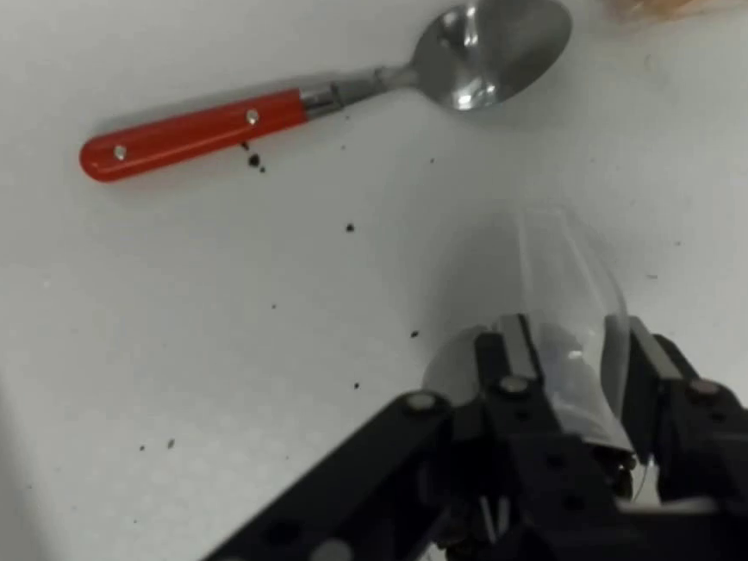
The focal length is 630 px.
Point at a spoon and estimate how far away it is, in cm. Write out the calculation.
Position in the image: (321, 101)
Edge pixels: (118, 180), (571, 21)
Apparent size = √((571 - 118)² + (180 - 21)²) = 480 px
True size ≈ 18.6 cm
Depth = focal length × true size / apparent size = 630 × 18.6 / 480 = 24.4 cm
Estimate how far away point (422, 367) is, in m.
0.280
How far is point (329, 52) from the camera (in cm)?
25.3
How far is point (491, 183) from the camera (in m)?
0.271
